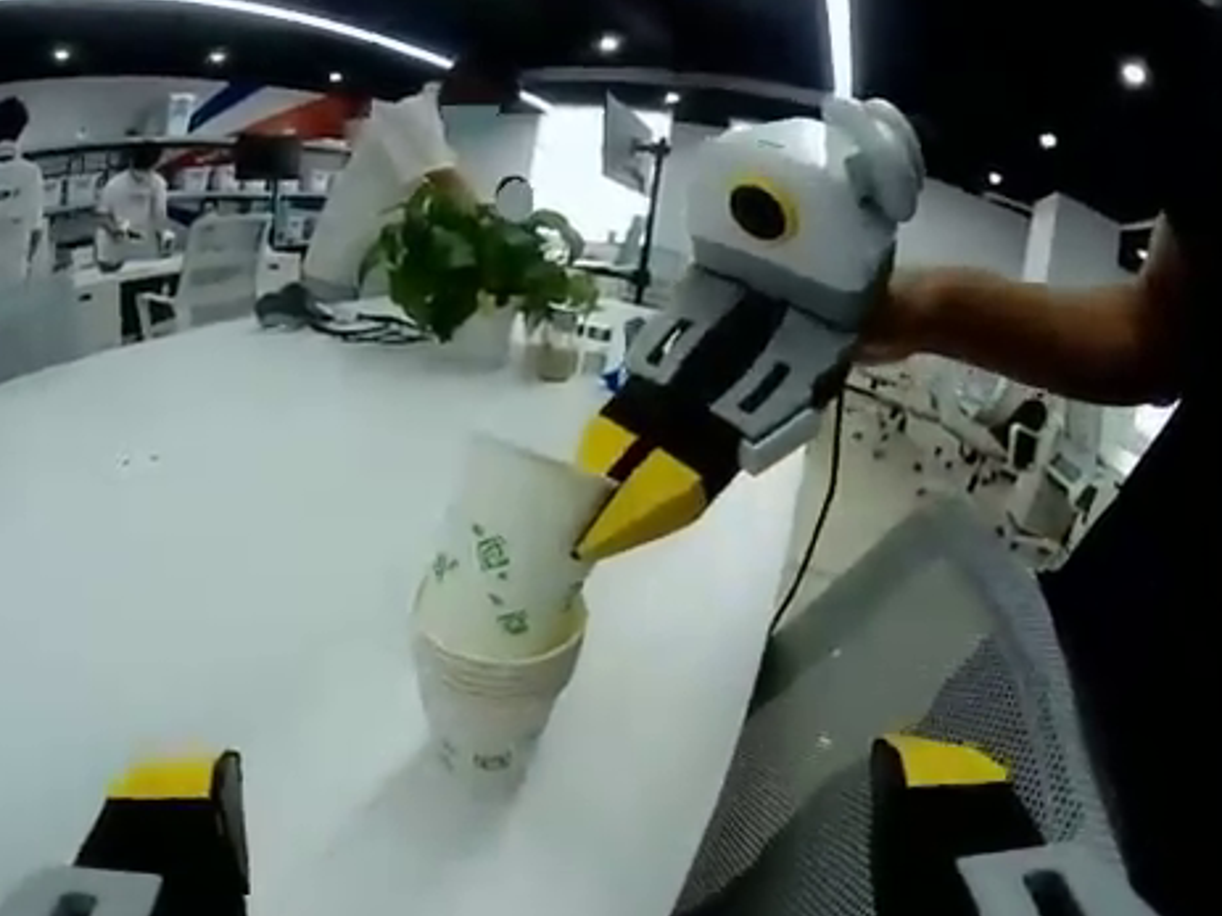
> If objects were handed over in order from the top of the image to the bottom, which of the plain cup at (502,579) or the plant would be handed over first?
the plant
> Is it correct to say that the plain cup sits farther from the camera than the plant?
no
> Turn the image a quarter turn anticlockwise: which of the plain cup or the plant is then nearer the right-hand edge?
the plain cup
